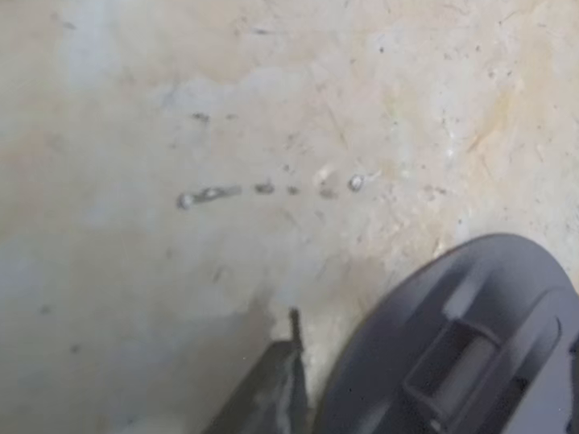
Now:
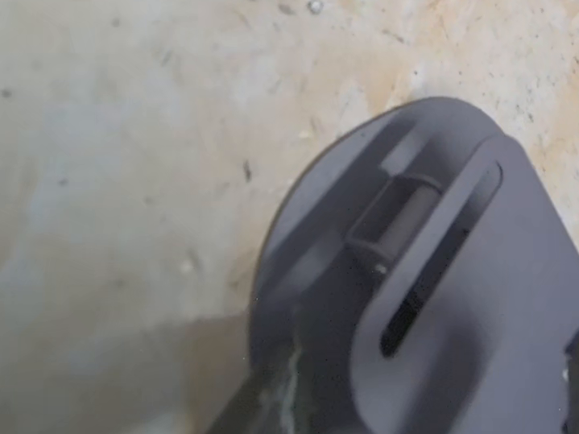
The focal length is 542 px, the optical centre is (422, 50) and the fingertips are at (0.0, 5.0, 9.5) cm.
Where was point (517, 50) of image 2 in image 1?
[563, 167]
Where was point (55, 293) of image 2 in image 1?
out of view
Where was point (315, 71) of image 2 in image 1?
[359, 247]
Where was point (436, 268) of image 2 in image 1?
[492, 428]
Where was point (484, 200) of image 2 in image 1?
[545, 351]
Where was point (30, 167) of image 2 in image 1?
[101, 413]
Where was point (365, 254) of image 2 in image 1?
[420, 406]
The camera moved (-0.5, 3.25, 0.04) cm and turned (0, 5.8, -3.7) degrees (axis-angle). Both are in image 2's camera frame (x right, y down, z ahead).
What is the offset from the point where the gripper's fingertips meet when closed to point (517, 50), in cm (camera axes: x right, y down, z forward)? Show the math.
In image 1: (563, 167)
Lens distortion: small
Corrected for the turn = (563, 167) rotated by (0, -5.8, 3.7) degrees = (498, 172)
Parallax in y = 172 − 50 = 122 px
Pixels from centre = 172 − 50 = 122 px
Depth = (focal length × move down − pixels from centre × move ahead) / parallax = (542 × 3.25 − 122 × 0.04) / 122 = (1761.5 − 4.88) / 122 = 1756.62 / 122 = 14.4 cm
Right of the camera = (x − centre x) × depth / focal length = (517 − 422) × 14.4 / 542 = 2.5 cm
Down from the camera = (y − centre y) × depth / focal length = (50 − 50) × 14.4 / 542 = 0.0 cm
Offset = (right, down, depth) − fingertips = (2.5, 0.0, 14.4) − (0.0, 5.0, 9.5) = (2.5, -5.0, 4.9) cm
Between the fingers? no
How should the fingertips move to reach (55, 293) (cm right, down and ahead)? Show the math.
In image 1: out of view, so can't triangulate
Depth by eye ≈ 7.6 cm
Right of the camera ≈ -5.2 cm
Down from the camera ≈ 3.2 cm
Offset = (right, down, depth) − fingertips = (-5.2, 3.2, 7.6) − (0.0, 5.0, 9.5) = (-5.2, -1.8, -1.9) cm
Between the fingers? no
